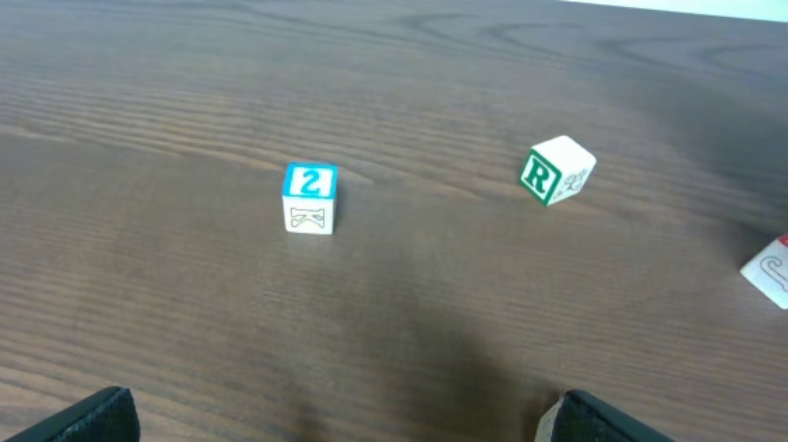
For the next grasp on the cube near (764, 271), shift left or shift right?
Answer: right
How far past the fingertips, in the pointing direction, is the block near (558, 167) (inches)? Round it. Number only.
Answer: 8
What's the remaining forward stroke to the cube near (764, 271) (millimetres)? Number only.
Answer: 161
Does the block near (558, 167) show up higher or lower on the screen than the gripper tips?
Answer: higher
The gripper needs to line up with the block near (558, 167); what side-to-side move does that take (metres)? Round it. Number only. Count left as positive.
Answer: -0.13
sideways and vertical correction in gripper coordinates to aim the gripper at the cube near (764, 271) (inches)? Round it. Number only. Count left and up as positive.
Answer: [-10, -2]
